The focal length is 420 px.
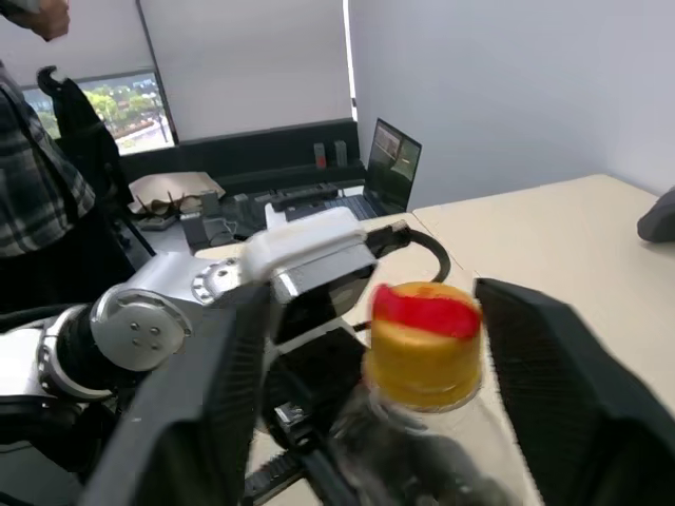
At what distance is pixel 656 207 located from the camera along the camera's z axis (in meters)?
0.544

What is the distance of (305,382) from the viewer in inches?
6.40

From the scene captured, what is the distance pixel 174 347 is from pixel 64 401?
0.109 metres

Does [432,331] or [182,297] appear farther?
[182,297]

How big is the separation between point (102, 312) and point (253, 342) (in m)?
0.206

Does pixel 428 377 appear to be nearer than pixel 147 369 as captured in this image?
Yes

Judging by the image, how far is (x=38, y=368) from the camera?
27.9cm

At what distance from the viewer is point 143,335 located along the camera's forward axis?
9.79 inches

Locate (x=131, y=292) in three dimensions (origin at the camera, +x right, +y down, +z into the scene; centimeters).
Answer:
(-12.1, 2.1, 24.1)

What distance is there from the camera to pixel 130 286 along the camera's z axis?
24.5 cm

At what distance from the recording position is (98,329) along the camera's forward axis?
0.250 m

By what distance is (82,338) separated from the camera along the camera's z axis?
0.261m

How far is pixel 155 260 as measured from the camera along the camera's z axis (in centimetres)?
26.8

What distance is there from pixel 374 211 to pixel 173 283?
72.9 cm

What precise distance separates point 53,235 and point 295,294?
857 millimetres

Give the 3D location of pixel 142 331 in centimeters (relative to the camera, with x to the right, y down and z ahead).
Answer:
(-11.7, 4.5, 24.7)

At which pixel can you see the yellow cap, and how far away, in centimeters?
(424,351), 9.1 centimeters

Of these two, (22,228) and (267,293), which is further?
(22,228)
